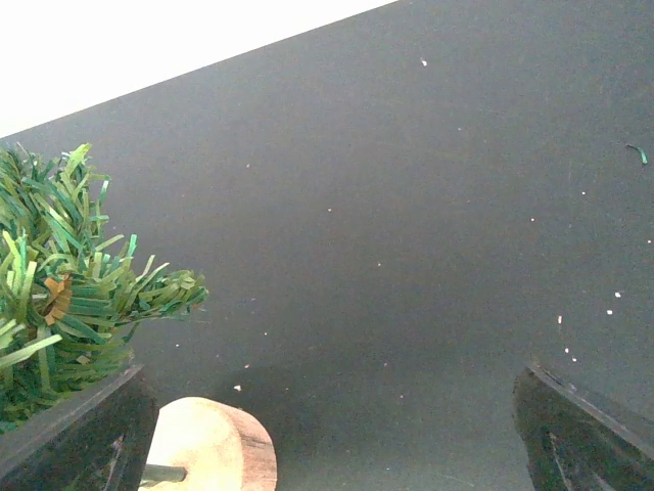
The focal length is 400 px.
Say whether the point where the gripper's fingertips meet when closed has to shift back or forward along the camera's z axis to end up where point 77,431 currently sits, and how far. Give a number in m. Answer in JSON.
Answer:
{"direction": "back", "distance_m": 0.029}

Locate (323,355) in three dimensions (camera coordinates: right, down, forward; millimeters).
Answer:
(0, 85, 313)

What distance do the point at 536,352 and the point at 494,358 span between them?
0.090 feet

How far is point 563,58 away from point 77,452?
462mm

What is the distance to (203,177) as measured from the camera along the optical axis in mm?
469

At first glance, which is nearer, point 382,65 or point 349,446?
point 349,446

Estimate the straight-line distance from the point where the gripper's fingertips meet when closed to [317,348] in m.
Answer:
0.227

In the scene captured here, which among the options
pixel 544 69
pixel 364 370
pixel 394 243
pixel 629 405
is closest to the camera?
pixel 629 405

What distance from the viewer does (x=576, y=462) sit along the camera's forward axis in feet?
0.250

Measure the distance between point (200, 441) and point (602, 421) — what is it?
9.87 inches

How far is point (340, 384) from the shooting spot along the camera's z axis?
11.71 inches

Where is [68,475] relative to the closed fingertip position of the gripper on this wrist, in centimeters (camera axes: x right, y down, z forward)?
(-4.5, 0.4, -3.0)

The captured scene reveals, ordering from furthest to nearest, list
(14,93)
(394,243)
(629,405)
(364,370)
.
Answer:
(14,93) → (394,243) → (364,370) → (629,405)

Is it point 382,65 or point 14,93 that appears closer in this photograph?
point 382,65

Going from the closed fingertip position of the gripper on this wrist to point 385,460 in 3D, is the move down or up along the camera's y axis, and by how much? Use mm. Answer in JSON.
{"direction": "down", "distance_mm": 108}

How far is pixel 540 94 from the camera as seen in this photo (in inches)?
14.34

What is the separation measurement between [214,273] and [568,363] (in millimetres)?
301

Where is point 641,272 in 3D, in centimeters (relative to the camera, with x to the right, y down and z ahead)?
(21.4, 1.7, 26.5)

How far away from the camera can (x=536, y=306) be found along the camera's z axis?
0.909 feet

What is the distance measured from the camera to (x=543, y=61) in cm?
38.2

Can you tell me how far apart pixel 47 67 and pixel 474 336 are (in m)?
0.702

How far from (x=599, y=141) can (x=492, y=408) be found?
23.2 centimetres

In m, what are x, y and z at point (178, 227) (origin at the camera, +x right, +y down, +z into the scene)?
(-0.160, -0.021, 0.442)

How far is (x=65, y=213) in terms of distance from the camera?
0.147 meters

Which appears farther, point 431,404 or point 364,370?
point 364,370

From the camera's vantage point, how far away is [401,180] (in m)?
0.370

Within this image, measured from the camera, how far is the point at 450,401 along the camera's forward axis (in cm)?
26.6
